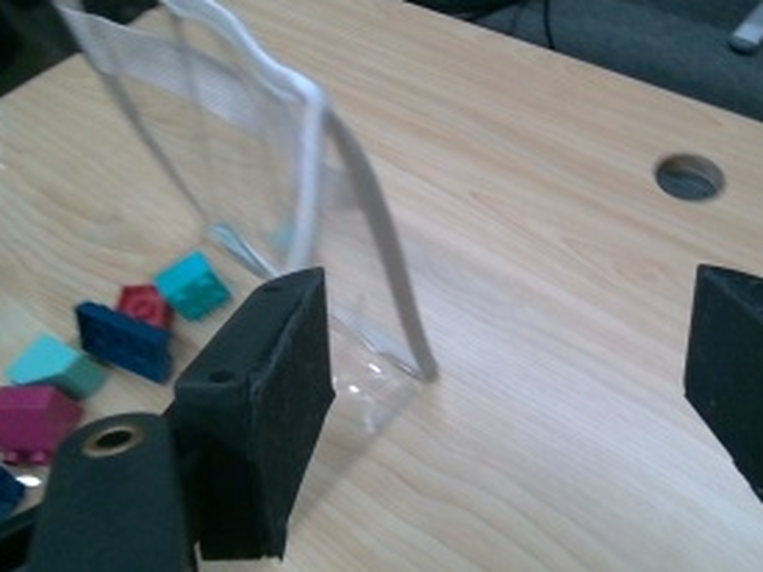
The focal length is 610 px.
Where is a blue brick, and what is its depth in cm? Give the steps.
Position in the image: (126, 340)
Opposite edges: (78, 323), (171, 360)
Apparent span = sqrt((171 - 78)^2 + (360 - 323)^2) = 100 px
True span: about 6.0 cm
Distance from the camera = focal length * true span / apparent span = 610 * 6.0 / 100 = 36.6 cm
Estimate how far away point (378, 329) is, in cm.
36.6
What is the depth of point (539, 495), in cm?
30.5
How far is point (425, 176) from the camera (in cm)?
44.8
